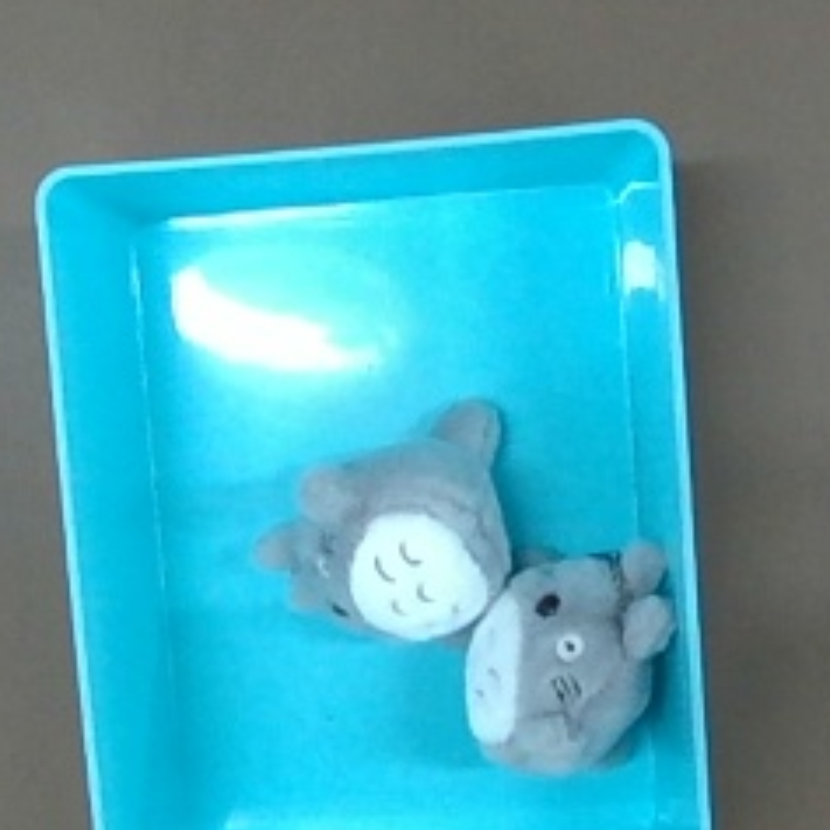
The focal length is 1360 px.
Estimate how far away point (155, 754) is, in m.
0.60
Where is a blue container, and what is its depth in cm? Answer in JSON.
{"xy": [264, 316], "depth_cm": 61.6}
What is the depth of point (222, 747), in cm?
63.3
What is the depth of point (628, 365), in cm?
61.3
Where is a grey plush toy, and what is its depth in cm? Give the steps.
Position in the image: (565, 642)
Endpoints: (570, 558), (570, 772)
Apparent span = 772 - 558 = 214 px
Actual span: about 8.7 cm
Depth = focal length * actual span / apparent span = 1360 * 8.7 / 214 = 55.3 cm
